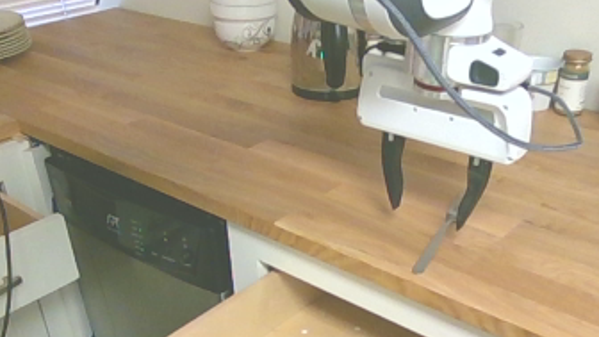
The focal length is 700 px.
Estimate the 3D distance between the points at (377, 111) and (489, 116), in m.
0.14
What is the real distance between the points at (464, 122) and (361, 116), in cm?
13.1
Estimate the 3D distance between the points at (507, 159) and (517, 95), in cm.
6.5
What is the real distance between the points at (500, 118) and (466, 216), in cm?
12.5
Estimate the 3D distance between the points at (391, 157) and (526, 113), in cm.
17.0
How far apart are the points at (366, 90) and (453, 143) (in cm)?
11.9
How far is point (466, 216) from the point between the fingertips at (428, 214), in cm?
5.5
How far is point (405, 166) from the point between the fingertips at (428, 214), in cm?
6.3
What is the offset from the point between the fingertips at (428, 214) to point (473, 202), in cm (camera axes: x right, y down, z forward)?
4.3, -1.1, -4.6
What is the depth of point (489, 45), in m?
0.69
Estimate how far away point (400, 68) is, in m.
0.74
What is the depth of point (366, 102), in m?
0.79
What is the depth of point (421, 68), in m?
0.70
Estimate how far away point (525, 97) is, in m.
0.69
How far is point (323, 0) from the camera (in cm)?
64.3
